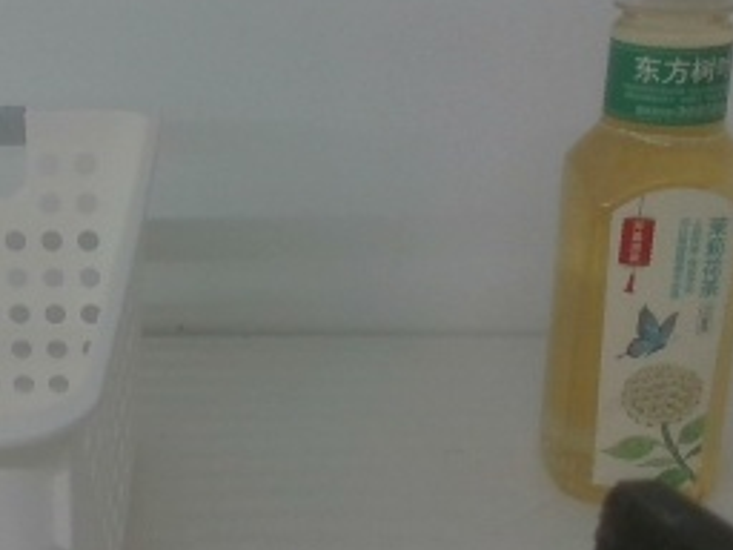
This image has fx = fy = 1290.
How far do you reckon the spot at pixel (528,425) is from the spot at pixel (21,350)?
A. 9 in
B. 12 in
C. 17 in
A
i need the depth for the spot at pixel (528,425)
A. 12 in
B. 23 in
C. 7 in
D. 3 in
B
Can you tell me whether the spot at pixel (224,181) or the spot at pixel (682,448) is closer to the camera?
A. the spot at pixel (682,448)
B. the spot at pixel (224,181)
A
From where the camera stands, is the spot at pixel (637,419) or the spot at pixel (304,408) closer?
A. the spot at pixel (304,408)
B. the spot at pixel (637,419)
B
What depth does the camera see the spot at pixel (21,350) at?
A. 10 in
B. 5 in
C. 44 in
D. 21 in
D
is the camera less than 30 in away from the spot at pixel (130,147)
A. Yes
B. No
A
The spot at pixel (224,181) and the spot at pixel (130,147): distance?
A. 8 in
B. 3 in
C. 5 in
C
